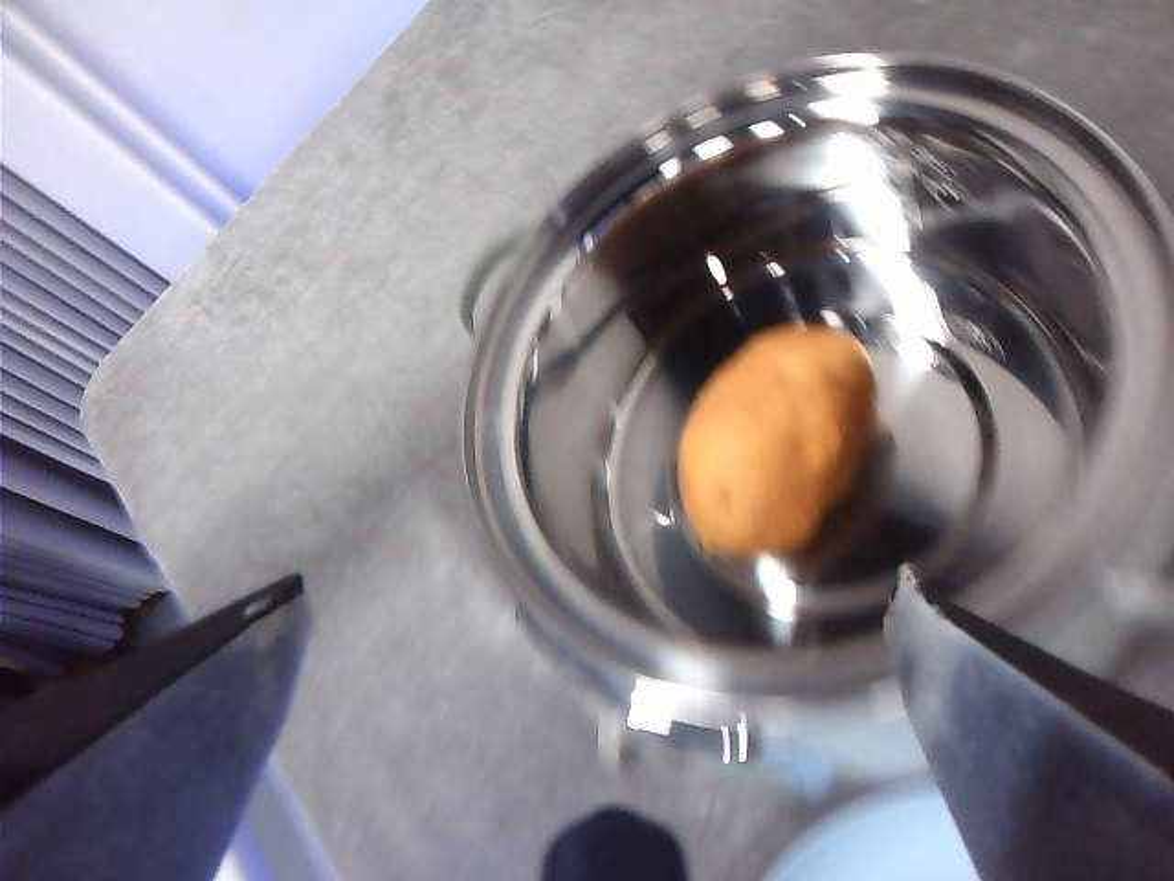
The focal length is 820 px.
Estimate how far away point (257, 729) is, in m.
0.113
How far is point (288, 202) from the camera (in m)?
0.681
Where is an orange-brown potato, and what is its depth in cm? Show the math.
Position in the image: (775, 443)
Opposite edges: (776, 327), (776, 557)
Span in pixels = 557 - 327 = 230 px
Physical span ~ 8.7 cm
Distance = focal length * physical span / span in pixels = 820 * 8.7 / 230 = 31.0 cm
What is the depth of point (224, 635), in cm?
10.5
